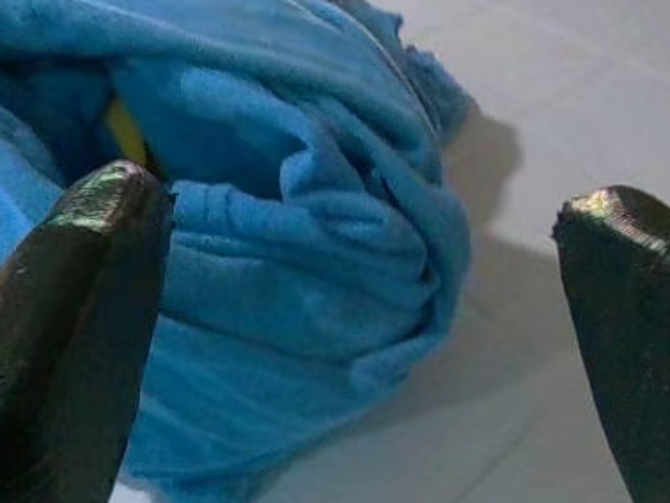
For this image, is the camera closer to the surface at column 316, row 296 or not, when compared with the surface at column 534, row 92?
yep
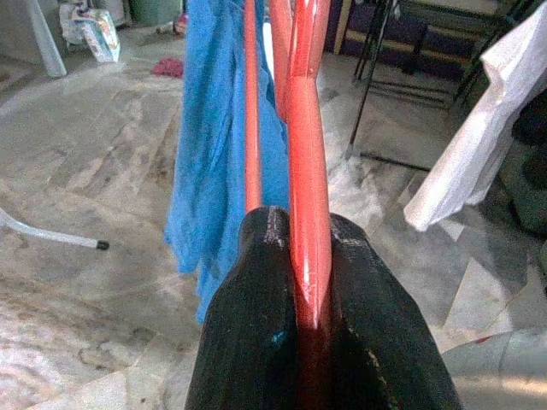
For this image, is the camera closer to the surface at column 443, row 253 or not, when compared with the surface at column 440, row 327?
nope
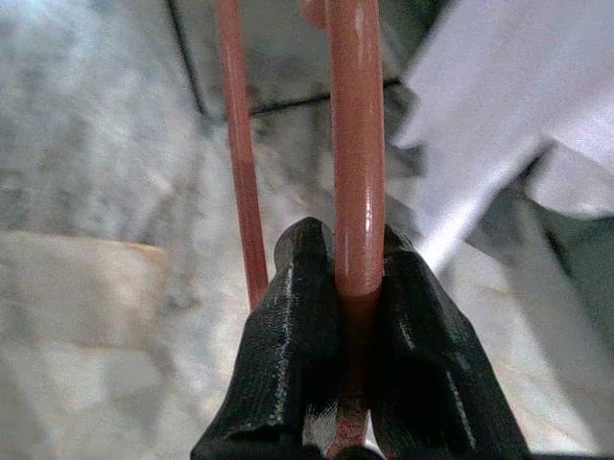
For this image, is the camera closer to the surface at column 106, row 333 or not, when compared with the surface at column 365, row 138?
nope
